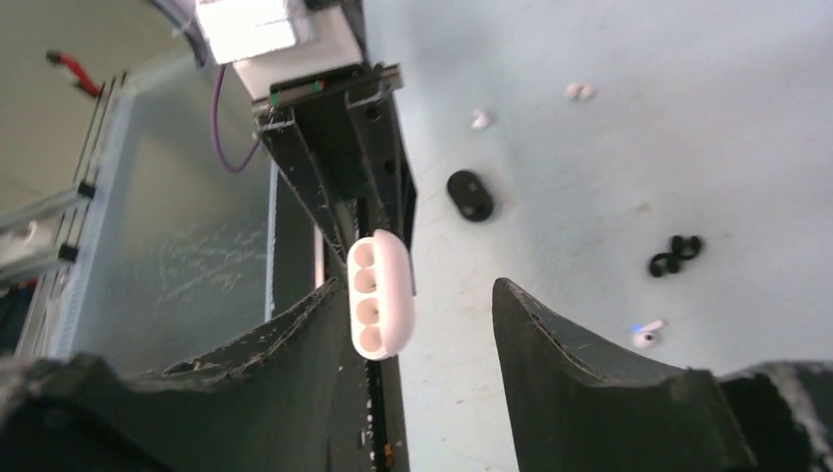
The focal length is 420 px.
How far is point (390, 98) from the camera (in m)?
0.210
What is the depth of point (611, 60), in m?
0.483
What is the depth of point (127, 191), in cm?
70.8
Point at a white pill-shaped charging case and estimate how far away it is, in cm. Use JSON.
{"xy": [380, 285], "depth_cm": 22.1}
